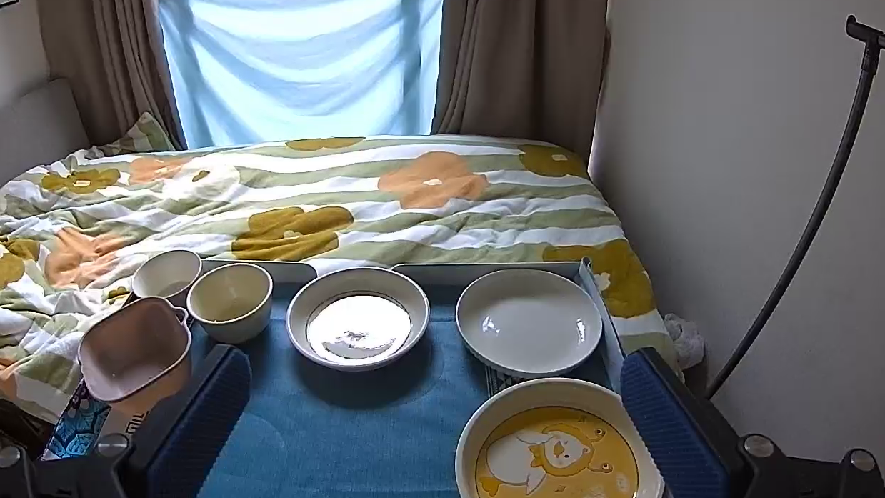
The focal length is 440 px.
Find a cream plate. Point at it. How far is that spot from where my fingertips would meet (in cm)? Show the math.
Where the fingertips would meet: pixel (439, 346), depth ≈ 12.9 cm
Cream plate: pixel (530, 323), depth ≈ 53.0 cm
Ahead = object depth − fingertip depth = 53.0 − 12.9 = 40.1 cm
Right of the fingertips ≈ 11.7 cm
Down from the fingertips ≈ 8.6 cm
Total distance = √(ahead² + right² + down²) = √(40.1² + 11.7² + 8.6²) = 42.6 cm
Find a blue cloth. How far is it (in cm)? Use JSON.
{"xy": [331, 55], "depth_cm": 156.8}
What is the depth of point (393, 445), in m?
0.391
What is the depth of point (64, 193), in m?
1.013
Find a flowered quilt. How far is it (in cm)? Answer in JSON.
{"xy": [61, 242], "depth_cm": 87.6}
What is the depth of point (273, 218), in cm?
104.4
